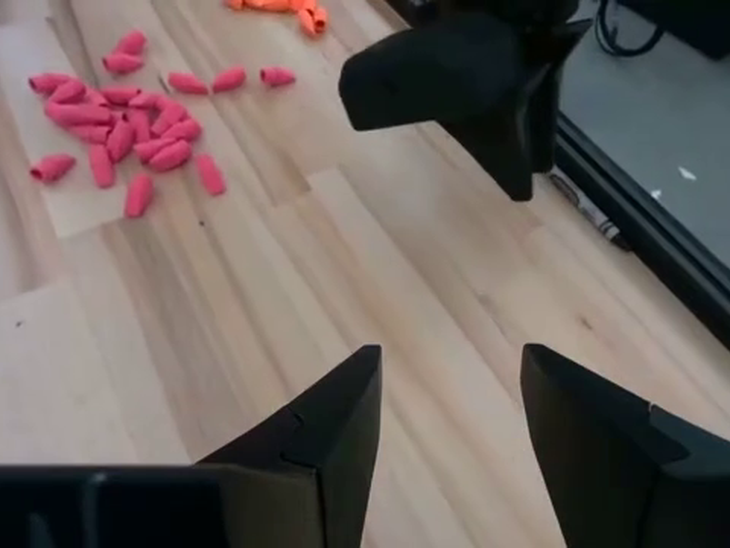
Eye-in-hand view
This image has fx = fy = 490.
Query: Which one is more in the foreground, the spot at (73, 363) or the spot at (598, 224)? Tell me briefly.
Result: It looks like the spot at (73, 363) is nearer.
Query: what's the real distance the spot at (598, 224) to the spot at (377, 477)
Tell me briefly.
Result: approx 0.206 meters
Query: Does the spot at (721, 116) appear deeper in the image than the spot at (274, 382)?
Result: Yes.
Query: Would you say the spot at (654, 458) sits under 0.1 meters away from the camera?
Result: Yes.
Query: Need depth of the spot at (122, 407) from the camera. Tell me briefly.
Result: About 0.235 meters from the camera.
